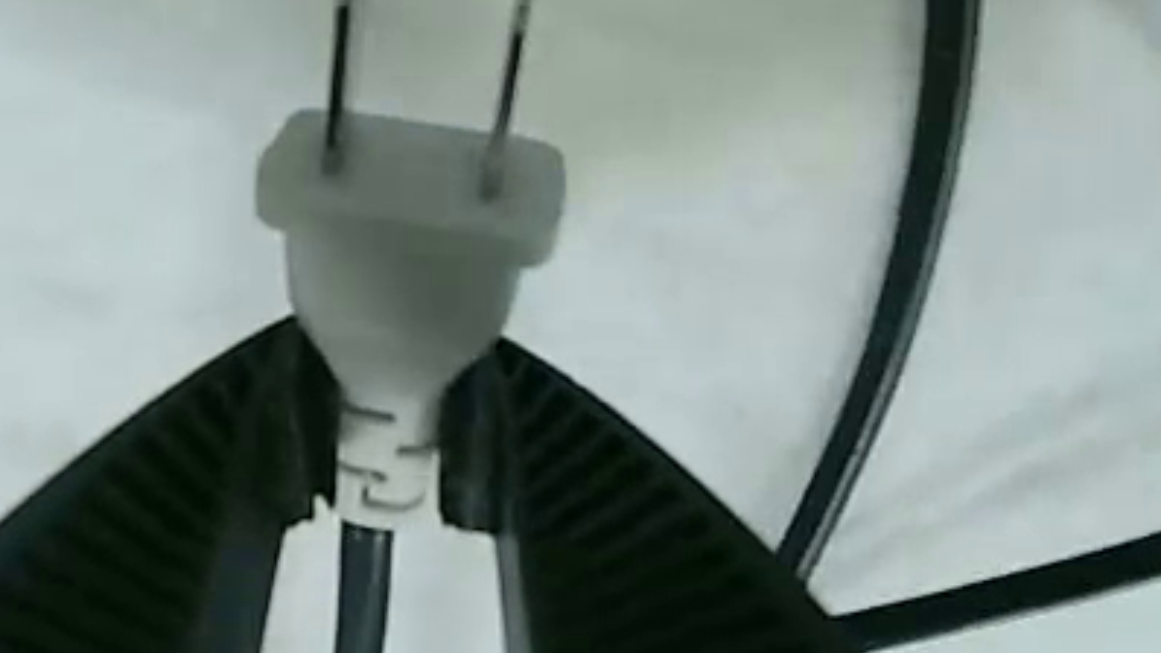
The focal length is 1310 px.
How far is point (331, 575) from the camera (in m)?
0.178
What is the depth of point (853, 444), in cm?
17.1
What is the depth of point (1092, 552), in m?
0.186
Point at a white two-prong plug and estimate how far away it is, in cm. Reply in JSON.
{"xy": [412, 225], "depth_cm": 11.8}
